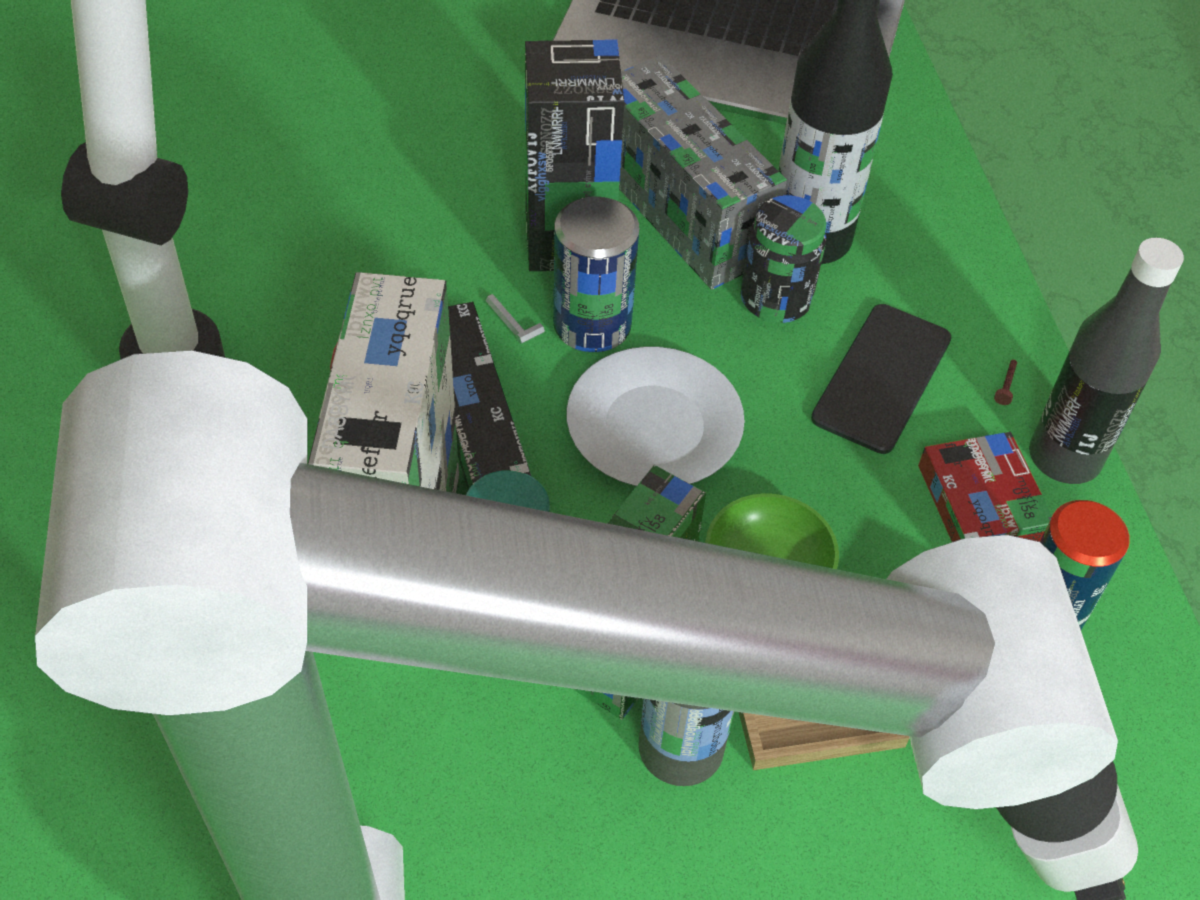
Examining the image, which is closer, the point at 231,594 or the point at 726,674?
the point at 231,594

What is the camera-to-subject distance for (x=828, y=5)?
1.544 m

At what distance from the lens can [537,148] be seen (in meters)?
1.218

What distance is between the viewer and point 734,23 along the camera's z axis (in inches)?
59.92

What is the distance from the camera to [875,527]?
1.188 metres

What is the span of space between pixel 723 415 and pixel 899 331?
0.181m

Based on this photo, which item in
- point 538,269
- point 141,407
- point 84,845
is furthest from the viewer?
point 538,269

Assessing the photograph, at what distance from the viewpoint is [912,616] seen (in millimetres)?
659

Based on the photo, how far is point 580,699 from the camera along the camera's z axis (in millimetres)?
1092

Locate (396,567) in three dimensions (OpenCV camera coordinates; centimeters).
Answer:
(-7.2, 4.1, 54.4)

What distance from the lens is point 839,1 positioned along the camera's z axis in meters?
1.168

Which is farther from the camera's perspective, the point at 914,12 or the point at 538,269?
the point at 914,12

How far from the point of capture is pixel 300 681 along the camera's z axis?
60.6cm

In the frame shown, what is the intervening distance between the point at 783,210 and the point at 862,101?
10.7 cm

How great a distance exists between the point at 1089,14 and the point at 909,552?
2.070m

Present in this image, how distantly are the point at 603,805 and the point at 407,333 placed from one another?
0.344m

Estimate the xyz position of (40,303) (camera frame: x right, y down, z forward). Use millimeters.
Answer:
(-469, -123, 1292)
